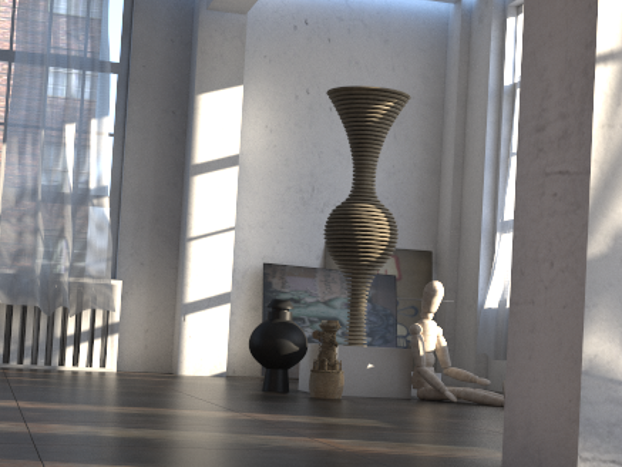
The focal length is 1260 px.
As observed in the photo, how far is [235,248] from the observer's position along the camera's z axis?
12.6 meters

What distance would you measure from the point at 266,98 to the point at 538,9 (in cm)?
860

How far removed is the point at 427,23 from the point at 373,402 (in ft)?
19.3

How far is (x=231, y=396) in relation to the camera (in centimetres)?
827

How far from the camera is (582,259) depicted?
3.79 meters

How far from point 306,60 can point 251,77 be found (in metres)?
0.61

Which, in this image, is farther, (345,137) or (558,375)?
(345,137)

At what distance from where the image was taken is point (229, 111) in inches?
483

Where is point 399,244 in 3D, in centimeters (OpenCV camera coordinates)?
(91, 11, 1300)

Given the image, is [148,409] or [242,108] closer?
[148,409]

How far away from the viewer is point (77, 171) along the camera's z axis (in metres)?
12.0

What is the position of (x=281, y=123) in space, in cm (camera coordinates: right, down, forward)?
(-30, -111, 1278)

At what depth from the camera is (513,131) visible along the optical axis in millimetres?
11594

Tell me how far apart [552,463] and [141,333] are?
8757 mm

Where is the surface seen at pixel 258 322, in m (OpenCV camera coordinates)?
(-0.52, 0.89, 12.58)

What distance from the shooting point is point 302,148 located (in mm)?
12815

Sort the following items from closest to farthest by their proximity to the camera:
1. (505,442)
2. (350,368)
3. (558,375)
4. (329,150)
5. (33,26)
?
(558,375) → (505,442) → (350,368) → (33,26) → (329,150)

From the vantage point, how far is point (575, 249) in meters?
3.84

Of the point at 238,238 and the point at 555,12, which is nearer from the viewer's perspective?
the point at 555,12

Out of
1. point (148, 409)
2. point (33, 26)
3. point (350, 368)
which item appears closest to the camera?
point (148, 409)

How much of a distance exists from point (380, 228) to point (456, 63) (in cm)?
395

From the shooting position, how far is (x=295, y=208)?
12.8 meters

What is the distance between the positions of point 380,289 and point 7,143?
389 centimetres
